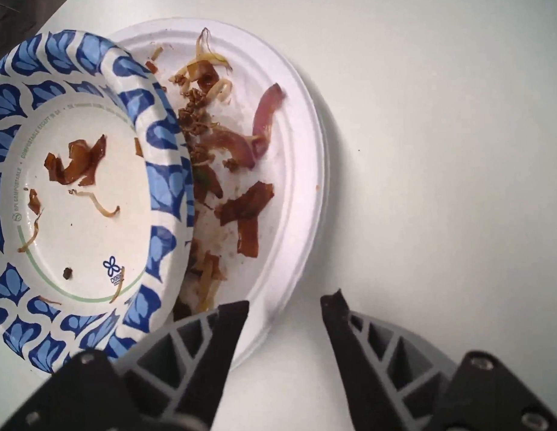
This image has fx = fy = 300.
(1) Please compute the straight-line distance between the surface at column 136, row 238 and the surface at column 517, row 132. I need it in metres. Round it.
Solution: 0.24
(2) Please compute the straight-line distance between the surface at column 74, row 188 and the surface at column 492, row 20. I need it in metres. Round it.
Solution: 0.31
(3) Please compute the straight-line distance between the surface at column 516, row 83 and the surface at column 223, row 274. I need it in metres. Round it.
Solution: 0.22
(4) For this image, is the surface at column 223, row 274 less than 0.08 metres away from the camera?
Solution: nope
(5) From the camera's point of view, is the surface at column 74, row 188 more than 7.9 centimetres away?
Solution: yep
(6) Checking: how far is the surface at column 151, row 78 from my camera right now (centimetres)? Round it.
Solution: 12
